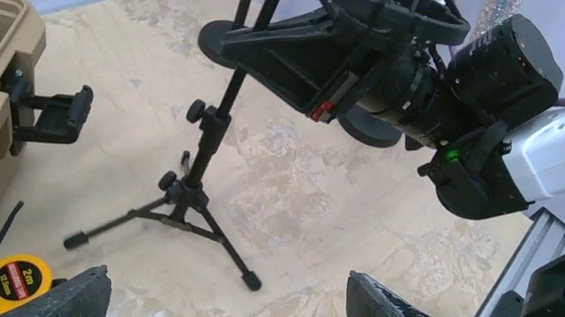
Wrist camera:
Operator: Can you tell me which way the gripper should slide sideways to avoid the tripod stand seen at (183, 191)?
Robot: Right
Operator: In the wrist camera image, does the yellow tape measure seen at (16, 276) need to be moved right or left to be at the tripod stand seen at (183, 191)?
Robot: Right
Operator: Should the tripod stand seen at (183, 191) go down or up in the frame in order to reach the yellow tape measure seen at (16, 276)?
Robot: Down
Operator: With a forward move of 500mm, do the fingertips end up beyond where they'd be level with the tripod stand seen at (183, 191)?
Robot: Yes
